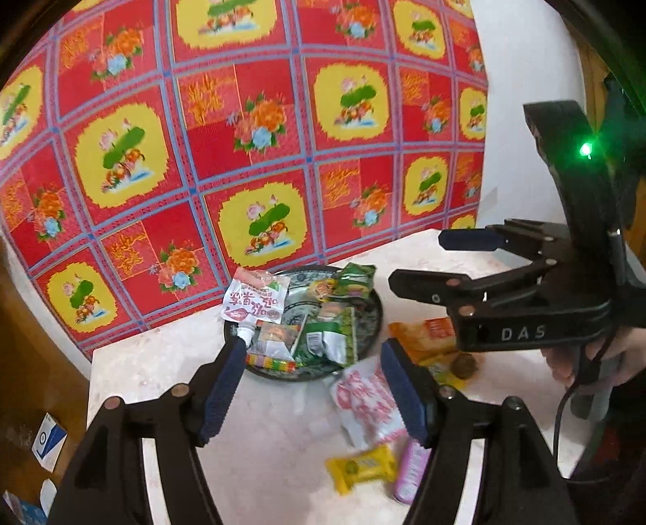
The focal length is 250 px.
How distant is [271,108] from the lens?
24.7 centimetres

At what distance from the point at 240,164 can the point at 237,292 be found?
0.15 m

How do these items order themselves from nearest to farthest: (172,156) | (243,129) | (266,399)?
(266,399)
(172,156)
(243,129)

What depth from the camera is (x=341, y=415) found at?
171mm

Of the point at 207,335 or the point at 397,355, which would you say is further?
the point at 207,335

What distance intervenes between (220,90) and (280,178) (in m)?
0.14

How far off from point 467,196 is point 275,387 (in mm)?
534

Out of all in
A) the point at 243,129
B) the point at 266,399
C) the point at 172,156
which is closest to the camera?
the point at 266,399

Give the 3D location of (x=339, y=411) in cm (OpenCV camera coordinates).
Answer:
(1.5, 11.9, 17.4)

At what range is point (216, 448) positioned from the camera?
15.6 centimetres

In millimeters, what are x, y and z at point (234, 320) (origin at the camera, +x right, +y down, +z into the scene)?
(-96, 62, 255)

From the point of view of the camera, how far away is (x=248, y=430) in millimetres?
173

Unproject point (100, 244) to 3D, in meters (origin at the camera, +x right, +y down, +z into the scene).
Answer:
(-0.272, -0.026, 0.217)

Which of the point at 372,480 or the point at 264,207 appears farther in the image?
the point at 264,207

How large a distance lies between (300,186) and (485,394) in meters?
0.32

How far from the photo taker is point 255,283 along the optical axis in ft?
0.92

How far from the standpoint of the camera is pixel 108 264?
0.762ft

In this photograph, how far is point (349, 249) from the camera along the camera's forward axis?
0.40 m

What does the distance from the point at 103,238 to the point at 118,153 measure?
0.10 m

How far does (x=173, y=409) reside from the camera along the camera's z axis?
0.193 feet

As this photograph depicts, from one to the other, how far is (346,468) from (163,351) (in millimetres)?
247

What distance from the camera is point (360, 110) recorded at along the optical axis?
29.2 cm

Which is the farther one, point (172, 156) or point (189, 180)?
point (189, 180)
